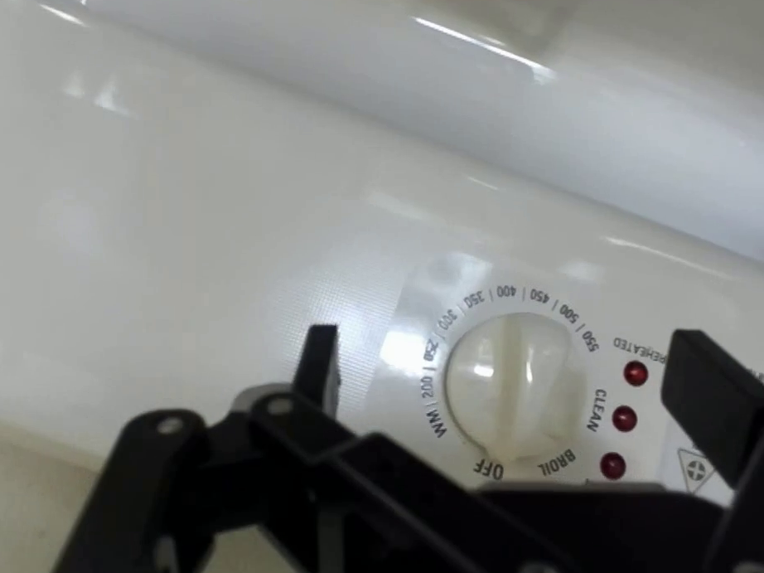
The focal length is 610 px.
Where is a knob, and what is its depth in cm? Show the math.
Position in the image: (511, 388)
Edge pixels: (500, 316), (524, 457)
Size in the image = √((524 − 500)² + (457 − 316)²) = 143 px
Physical size ≈ 5.1 cm
Distance = focal length × physical size ÷ size in the image = 610 × 5.1 ÷ 143 = 21.8 cm
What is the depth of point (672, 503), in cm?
9.3
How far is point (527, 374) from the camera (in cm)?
21.3
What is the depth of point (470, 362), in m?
0.219
